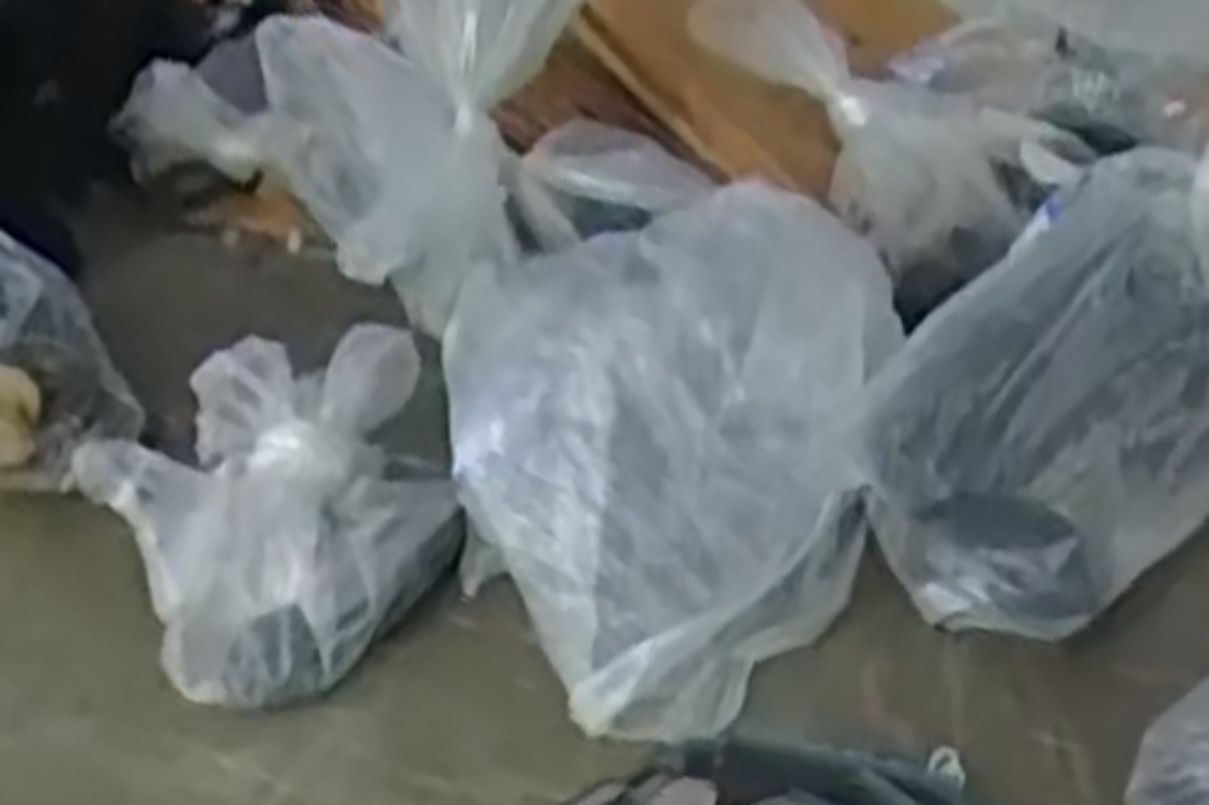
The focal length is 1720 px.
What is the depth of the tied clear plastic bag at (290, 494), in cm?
70.8
